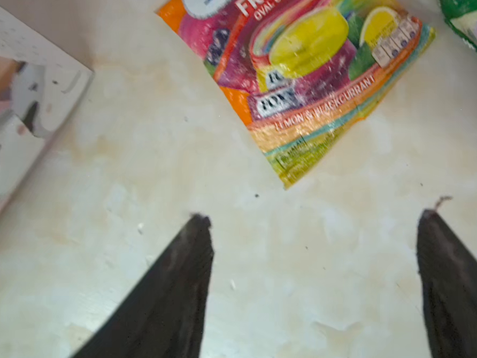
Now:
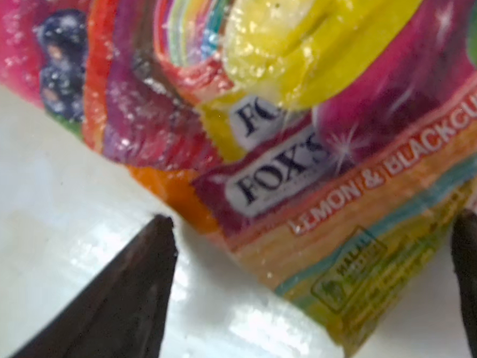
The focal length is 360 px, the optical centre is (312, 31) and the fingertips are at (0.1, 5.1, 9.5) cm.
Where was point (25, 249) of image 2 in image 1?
[202, 143]
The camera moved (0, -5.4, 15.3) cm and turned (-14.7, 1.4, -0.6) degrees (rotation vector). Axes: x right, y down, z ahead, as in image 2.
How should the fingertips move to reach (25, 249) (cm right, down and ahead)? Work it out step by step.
In image 1: (202, 143)
Lens distortion: small
Without the rotation = (202, 143) rotated by (14.7, -1.4, 0.6) degrees = (197, 47)
Shift in y = 47 − 249 = -202 px
Pixels from centre = 47 − 31 = 16 px
Depth = (focal length × move down − pixels from centre × move ahead) ÷ shift = (360 × (-5.4) − 16 × 15.3) ÷ (-202) = (-1944 − 244.8) ÷ (-202) = -2188.8 ÷ (-202) = 10.8 cm
Right of the camera ≈ -8.6 cm
Down from the camera ≈ 6.1 cm
Offset = (right, down, depth) − fingertips = (-8.6, 6.1, 10.8) − (0.1, 5.1, 9.5) = (-8.7, 1.0, 1.3) cm
Would closing now pinch that exact spot? no
